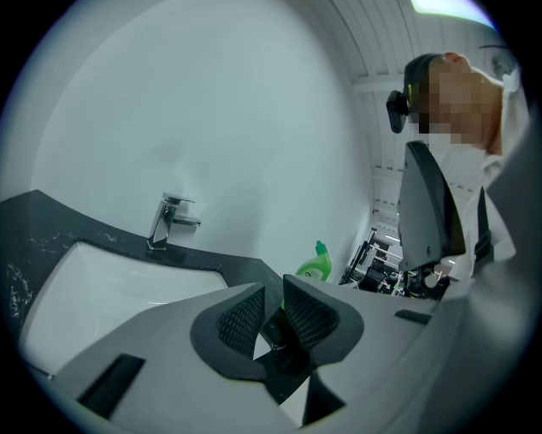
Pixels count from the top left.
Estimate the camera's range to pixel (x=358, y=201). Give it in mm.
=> It's about 1857 millimetres away.
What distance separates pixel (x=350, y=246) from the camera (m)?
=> Pixel (x=350, y=246) sits about 2.396 metres away.
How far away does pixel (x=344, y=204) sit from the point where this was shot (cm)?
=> Roughly 138.6 centimetres.
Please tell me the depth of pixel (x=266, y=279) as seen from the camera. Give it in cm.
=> I'd estimate 50.9 centimetres.
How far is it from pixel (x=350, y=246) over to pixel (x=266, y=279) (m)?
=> Somewhere around 2.532 metres.
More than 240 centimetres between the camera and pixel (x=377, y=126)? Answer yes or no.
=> no
